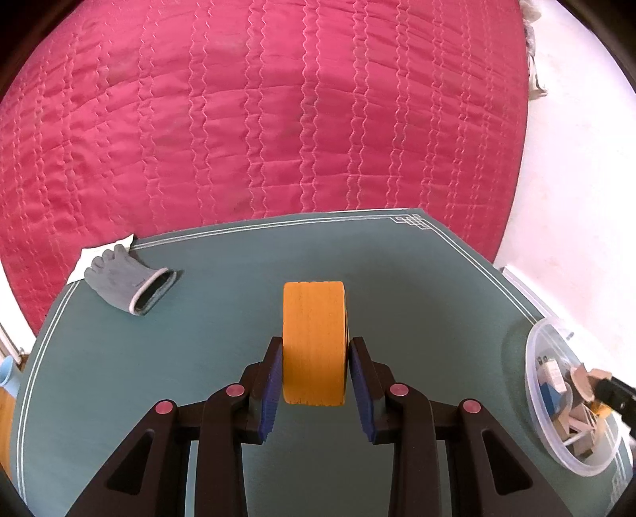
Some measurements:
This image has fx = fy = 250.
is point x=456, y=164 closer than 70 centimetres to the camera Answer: Yes
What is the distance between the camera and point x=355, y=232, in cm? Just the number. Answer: 42.1
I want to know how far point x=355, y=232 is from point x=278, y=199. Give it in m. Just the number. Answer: 0.161
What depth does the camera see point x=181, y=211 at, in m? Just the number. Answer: 0.394
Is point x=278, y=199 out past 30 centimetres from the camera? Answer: Yes
